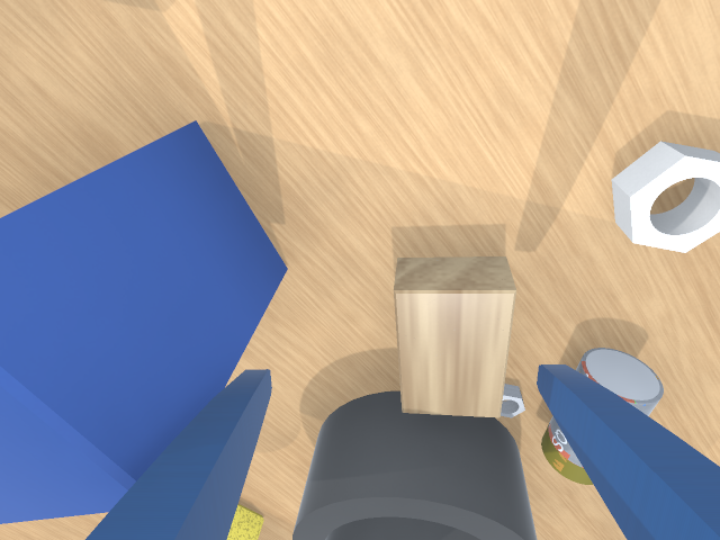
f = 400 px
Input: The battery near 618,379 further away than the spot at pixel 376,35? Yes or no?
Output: Yes.
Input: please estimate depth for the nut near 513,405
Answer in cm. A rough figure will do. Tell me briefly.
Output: Depth: 17 centimetres.
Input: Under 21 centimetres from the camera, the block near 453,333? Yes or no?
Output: Yes.
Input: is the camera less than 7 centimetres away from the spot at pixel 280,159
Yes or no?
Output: No.
